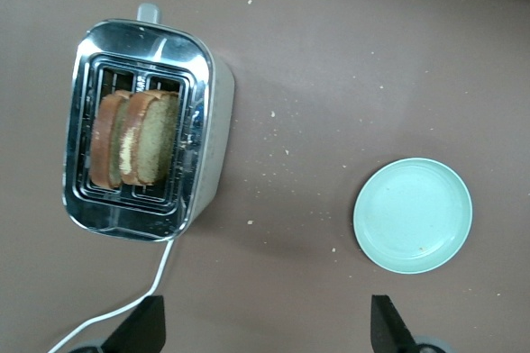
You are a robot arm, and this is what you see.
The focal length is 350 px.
How much higher or lower than the tool line is the toaster, as seen by the wrist camera?
A. down: 6.6 inches
B. up: 6.6 inches

B.

How much higher or lower than the tool line is the bread slice seen at (147, 139), as seen by the wrist camera?
A. up: 3.0 inches
B. down: 3.0 inches

A.

How far in front of the tool tip does the toaster sit along the tool axis, ignoring sideways offset?
A. 5.8 inches
B. 3.7 inches
C. 8.9 inches
D. 13.8 inches

C.

